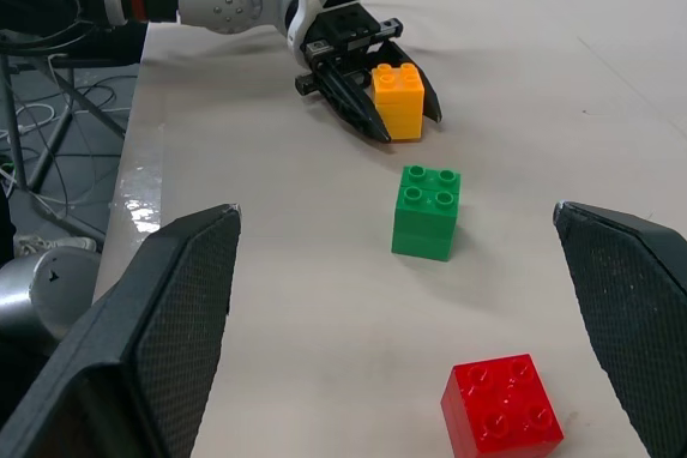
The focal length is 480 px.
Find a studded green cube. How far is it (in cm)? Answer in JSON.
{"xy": [427, 197], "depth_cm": 23.4}
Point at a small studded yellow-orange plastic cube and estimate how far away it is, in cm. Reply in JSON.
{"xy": [398, 89], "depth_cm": 29.5}
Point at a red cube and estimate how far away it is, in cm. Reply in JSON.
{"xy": [496, 409], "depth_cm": 16.2}
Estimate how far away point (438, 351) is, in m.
0.214
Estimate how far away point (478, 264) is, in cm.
24.9
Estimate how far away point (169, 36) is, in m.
0.423
